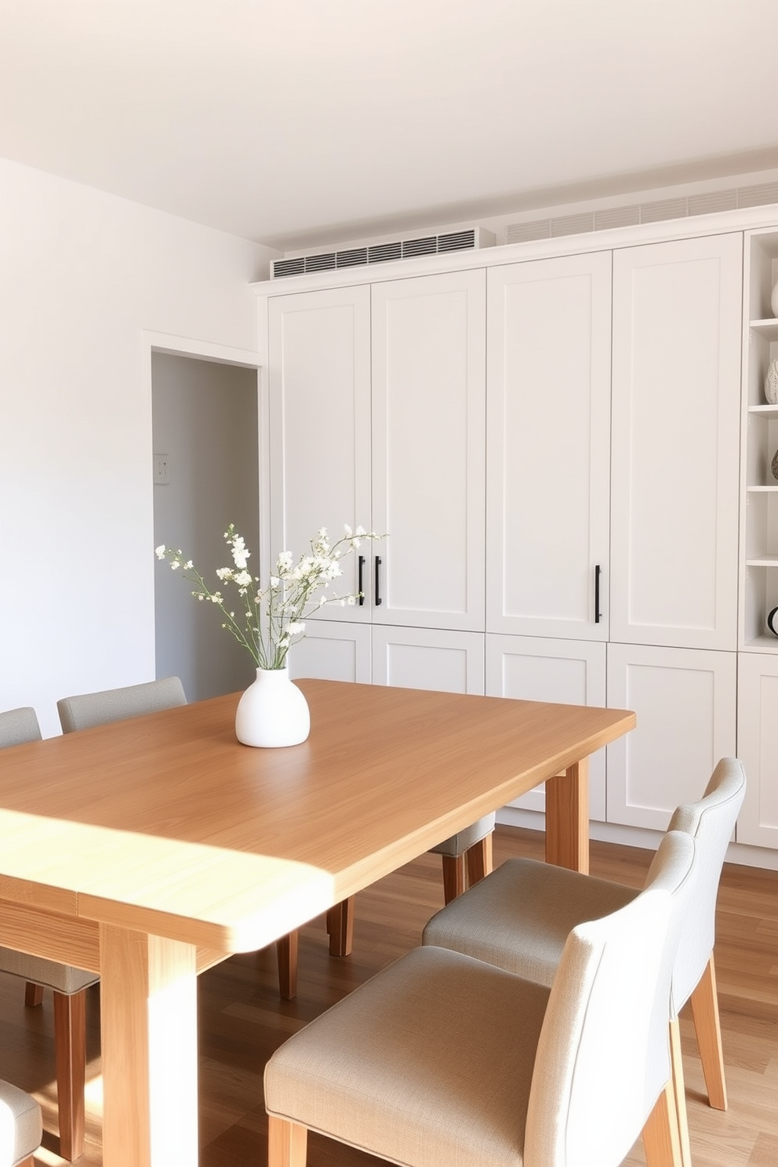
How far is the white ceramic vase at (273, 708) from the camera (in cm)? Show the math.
Endpoints: (272, 669), (272, 748)
Actual size ≈ 17.0 cm
Size in pixels = 748 - 669 = 79 px
Focal length ≈ 1010 px
Depth = focal length · actual size / size in pixels = 1010 · 17.0 / 79 = 217.3 cm
